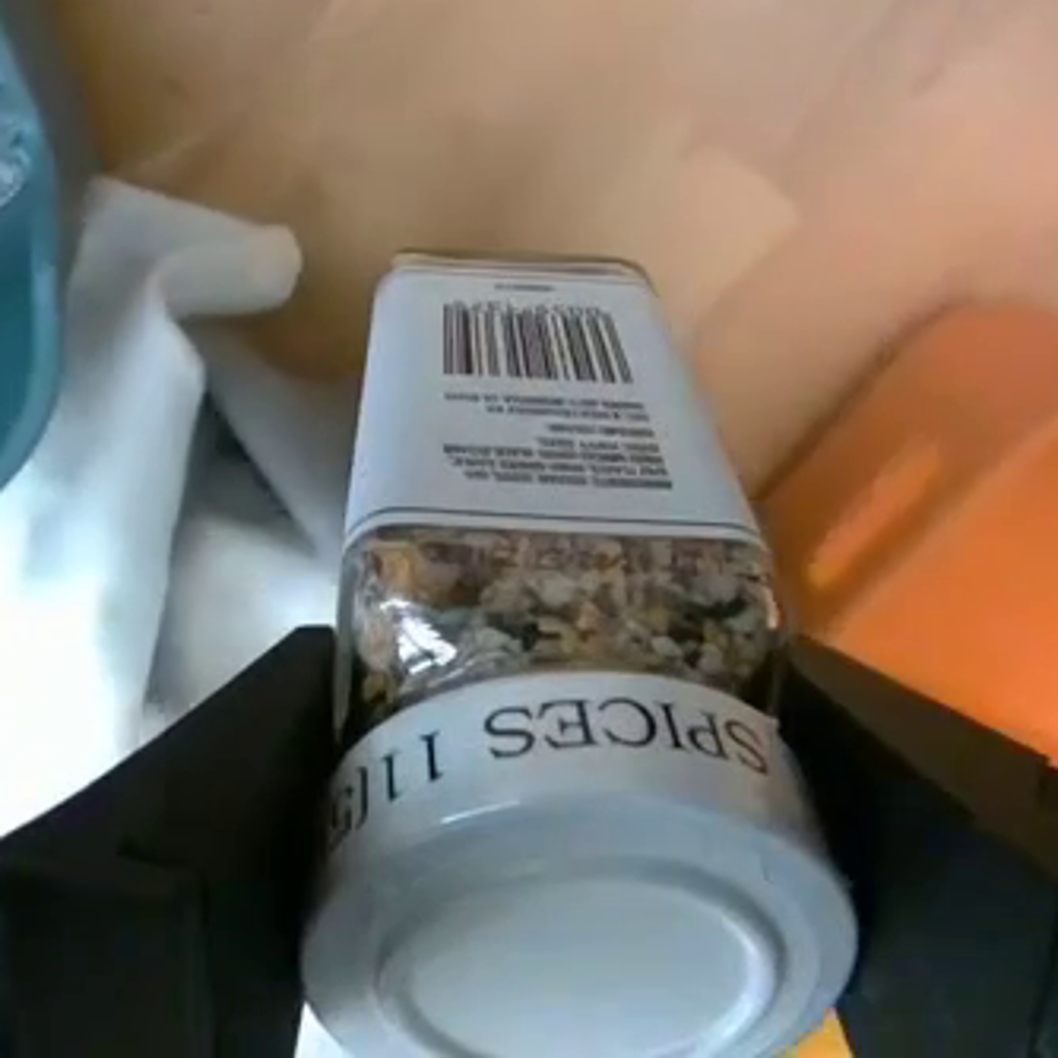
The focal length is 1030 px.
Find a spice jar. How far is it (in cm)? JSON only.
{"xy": [584, 904], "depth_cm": 7.5}
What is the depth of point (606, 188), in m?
0.195
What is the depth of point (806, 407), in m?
0.221
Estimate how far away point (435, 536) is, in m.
0.093
